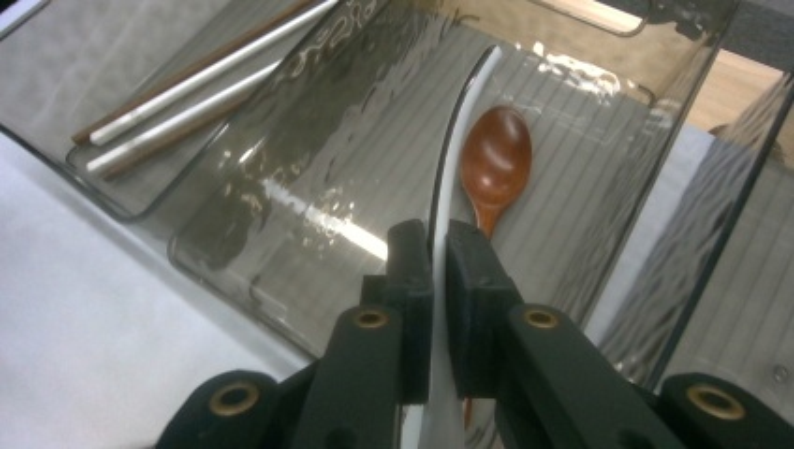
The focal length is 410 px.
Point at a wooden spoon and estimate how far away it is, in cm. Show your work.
Pixel: (497, 146)
Edges: (496, 107), (496, 225)
Span in the image = 225 - 107 = 118 px
Real span: about 6.9 cm
Depth = focal length * real span / span in the image = 410 * 6.9 / 118 = 24.0 cm
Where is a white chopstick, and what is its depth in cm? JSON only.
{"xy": [156, 105], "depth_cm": 28.4}
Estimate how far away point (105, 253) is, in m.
0.252
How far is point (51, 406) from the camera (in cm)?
22.0
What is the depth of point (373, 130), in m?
0.270
